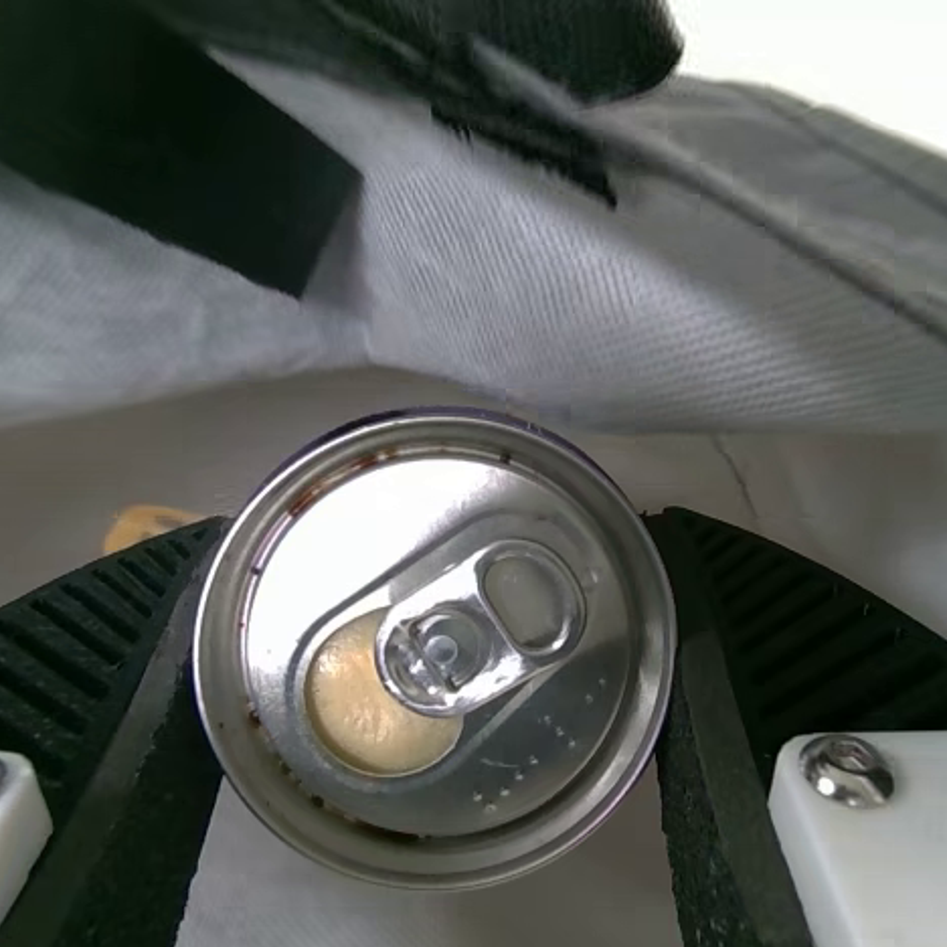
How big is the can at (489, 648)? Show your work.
True size ≈ 5.5 cm
Endpoints: (195, 648), (672, 648)
Size in the image = 672 - 195 = 477 px
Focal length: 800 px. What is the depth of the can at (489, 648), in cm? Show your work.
Depth = focal length * true size / size in the image = 800 * 5.5 / 477 = 9.2 cm
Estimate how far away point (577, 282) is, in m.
0.118
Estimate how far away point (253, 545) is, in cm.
9.3
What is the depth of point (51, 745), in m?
0.074
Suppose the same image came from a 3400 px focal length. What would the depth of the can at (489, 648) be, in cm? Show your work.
Depth = focal length * true size / size in the image = 3400 * 5.5 / 477 = 39.2 cm
